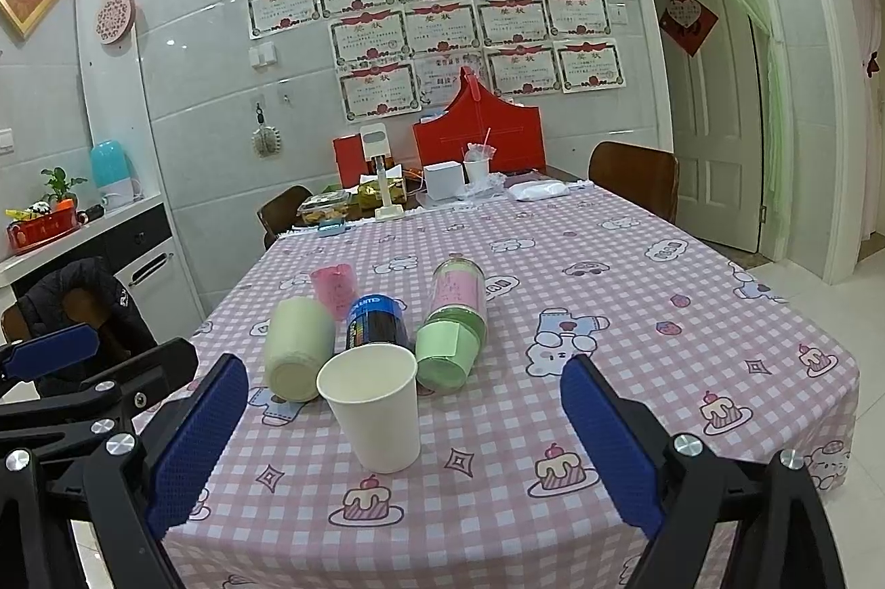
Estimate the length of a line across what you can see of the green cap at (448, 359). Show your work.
Actual span ≈ 6.8 cm
Endpoints: (448, 321), (448, 392)
Span in the image = 392 − 321 = 71 px
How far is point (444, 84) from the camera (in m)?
1.44
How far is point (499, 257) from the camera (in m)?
0.68
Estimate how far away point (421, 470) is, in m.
0.29
